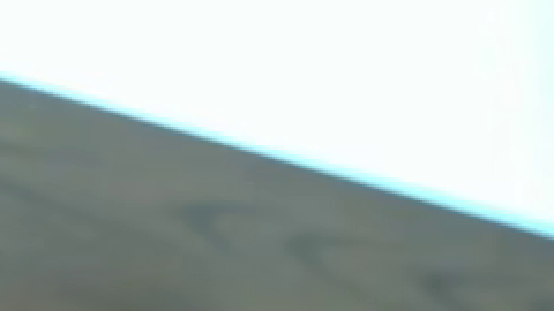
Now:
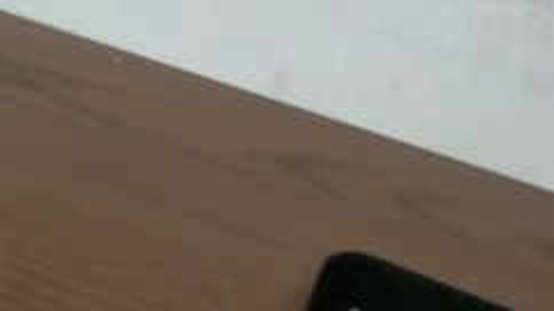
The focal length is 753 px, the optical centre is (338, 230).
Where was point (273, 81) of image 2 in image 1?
[183, 116]
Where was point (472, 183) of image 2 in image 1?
[372, 211]
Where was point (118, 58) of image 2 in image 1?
[31, 102]
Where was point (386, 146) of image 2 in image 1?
[293, 176]
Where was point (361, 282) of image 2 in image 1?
out of view
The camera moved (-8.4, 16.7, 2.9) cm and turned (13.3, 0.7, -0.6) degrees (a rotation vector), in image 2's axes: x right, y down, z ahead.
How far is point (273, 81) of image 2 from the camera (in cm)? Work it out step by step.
Same point in image 1: (183, 116)
Lens distortion: small
Corrected for the turn = (183, 116) rotated by (-13.3, -0.7, 0.6) degrees = (175, 290)
Disparity in y = 290 − 81 = 209 px
Pixels from centre = 290 − 230 = 60 px
Depth = (focal length × move down − pixels from centre × move ahead) ÷ disparity = (753 × 16.7 − 60 × 2.9) ÷ 209 = (12575.1 − 174) ÷ 209 = 12401.1 ÷ 209 = 59.3 cm
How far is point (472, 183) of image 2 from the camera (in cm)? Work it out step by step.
Same point in image 1: (372, 211)
Lens distortion: small
Corrected for the turn = (372, 211) rotated by (-13.3, -0.7, 0.6) degrees = (363, 388)
Disparity in y = 388 − 183 = 205 px
Pixels from centre = 388 − 230 = 158 px
Depth = (focal length × move down − pixels from centre × move ahead) ÷ disparity = (753 × 16.7 − 158 × 2.9) ÷ 205 = (12575.1 − 458.2) ÷ 205 = 12116.9 ÷ 205 = 59.1 cm
